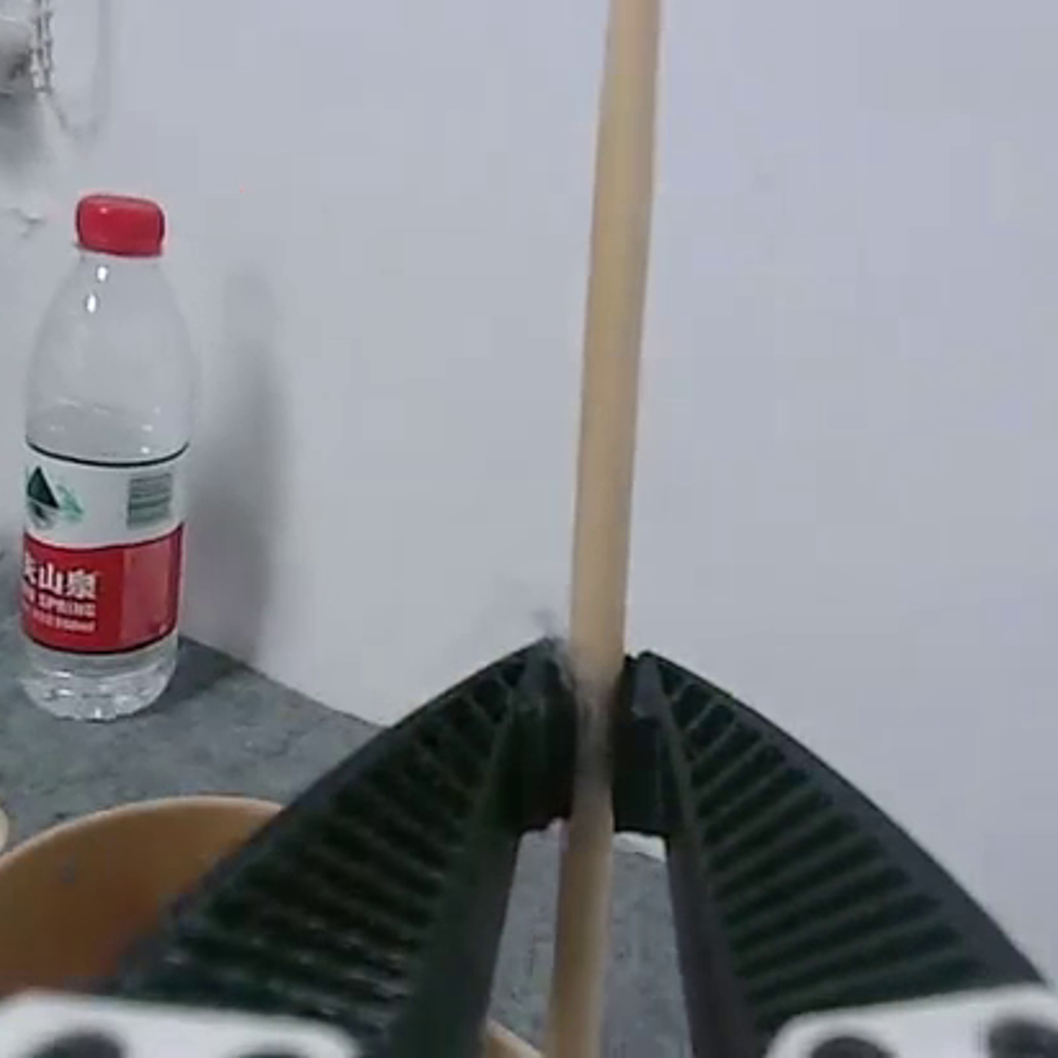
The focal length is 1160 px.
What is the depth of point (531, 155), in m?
0.461
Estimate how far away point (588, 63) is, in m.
0.444
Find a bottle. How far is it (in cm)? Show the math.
Location: (96, 469)
Edge pixels: (101, 720), (113, 197)
Apparent size = sqrt((113 - 101)**2 + (720 - 197)**2) = 523 px
Physical size ~ 22.4 cm
Depth = focal length * physical size / apparent size = 1160 * 22.4 / 523 = 49.7 cm
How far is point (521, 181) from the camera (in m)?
0.466
